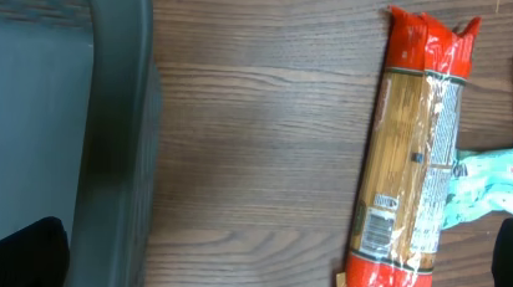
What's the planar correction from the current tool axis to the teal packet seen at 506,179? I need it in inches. Right: 8.8 in, down: 6.7 in.
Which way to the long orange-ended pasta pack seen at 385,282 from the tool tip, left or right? Right.
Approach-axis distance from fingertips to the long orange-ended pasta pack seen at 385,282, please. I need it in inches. 7.5 in.
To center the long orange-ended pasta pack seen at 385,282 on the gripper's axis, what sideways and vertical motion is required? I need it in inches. Right: 4.1 in, down: 9.8 in.
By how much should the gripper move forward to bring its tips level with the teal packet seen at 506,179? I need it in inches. 9.6 in.
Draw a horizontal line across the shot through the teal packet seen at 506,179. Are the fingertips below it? Yes.
